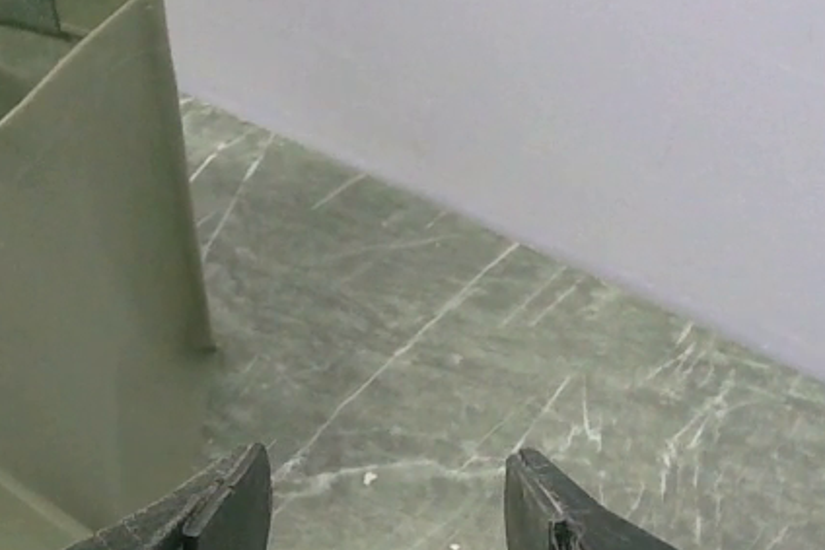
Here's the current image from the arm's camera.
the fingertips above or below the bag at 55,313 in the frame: Below
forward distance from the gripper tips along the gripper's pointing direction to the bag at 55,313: 14.0 cm
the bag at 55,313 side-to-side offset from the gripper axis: Left 15.1 cm
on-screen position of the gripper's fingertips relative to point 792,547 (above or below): Above
